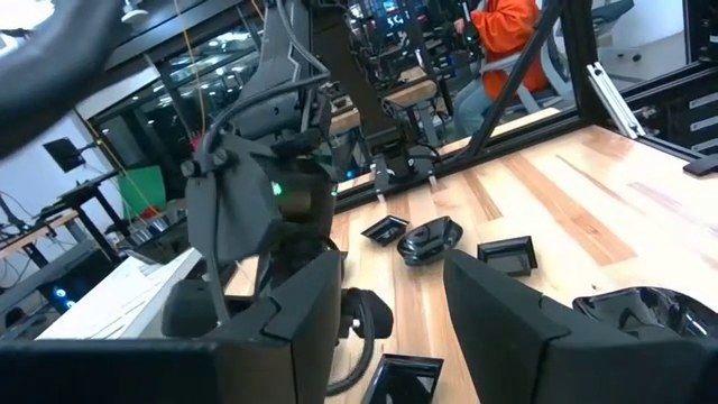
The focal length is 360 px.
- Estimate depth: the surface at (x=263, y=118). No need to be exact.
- 0.29 m.
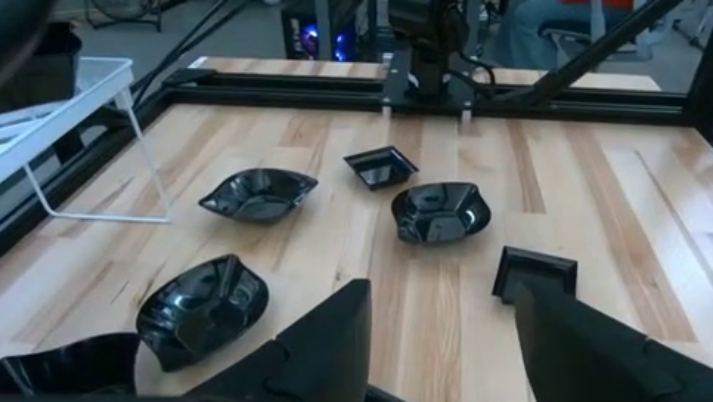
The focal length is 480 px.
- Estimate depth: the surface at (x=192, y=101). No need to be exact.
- 0.71 m.
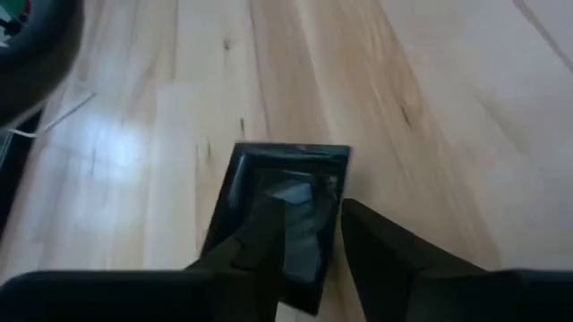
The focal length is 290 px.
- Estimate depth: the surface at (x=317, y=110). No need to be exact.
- 0.15 m.
